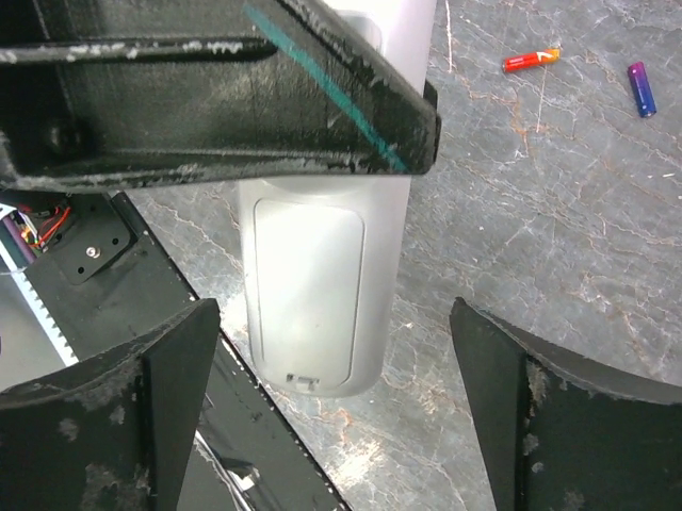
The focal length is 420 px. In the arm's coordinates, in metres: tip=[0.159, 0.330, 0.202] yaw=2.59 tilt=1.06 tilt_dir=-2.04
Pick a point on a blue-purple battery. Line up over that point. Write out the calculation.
Blue-purple battery: pixel (635, 71)
Going straight down, the gripper lands at: (332, 307)
Error right in the image ≈ 0.215 m
Error up in the image ≈ 0.191 m
Image right, in the arm's axes = (cos(yaw), sin(yaw)) = (cos(2.59), sin(2.59)) = (-0.852, 0.524)
Image up, in the arm's axes = (-sin(yaw), cos(yaw)) = (-0.524, -0.852)
Move = error right × image right + error up × image up = 0.215 × (-0.852, 0.524) + 0.191 × (-0.524, -0.852) = (-0.283, -0.050) m
Target = tip + move = (0.159, 0.330) + (-0.283, -0.050) = (-0.124, 0.280) m
Length of the move = √((-0.283)² + (-0.050)²) = 0.287 m
Lined up before moving (within 0.02 m)? 0.287 ≥ 0.02, so no
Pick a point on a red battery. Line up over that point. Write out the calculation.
Red battery: pixel (513, 64)
Going straight down, the gripper lands at: (332, 307)
Error right in the image ≈ 0.123 m
Error up in the image ≈ 0.206 m
Image right, in the arm's axes = (cos(yaw), sin(yaw)) = (cos(2.59), sin(2.59)) = (-0.852, 0.524)
Image up, in the arm's axes = (-sin(yaw), cos(yaw)) = (-0.524, -0.852)
Move = error right × image right + error up × image up = 0.123 × (-0.852, 0.524) + 0.206 × (-0.524, -0.852) = (-0.213, -0.111) m
Target = tip + move = (0.159, 0.330) + (-0.213, -0.111) = (-0.054, 0.219) m
Length of the move = √((-0.213)² + (-0.111)²) = 0.240 m
Lined up before moving (within 0.02 m)? 0.240 ≥ 0.02, so no
